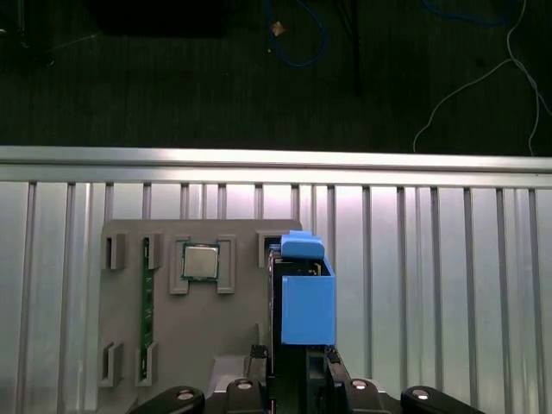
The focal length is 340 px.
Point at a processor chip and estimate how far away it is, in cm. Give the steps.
Location: (200, 258)
Endpoints: (200, 281), (201, 244)
Apparent size = sqrt((201 - 200)^2 + (281 - 244)^2) = 37 px
Actual size: about 3.6 cm
Depth = focal length * actual size / apparent size = 340 * 3.6 / 37 = 33.1 cm
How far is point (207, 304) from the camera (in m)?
0.349
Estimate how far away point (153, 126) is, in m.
1.159
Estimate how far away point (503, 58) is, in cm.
131.2
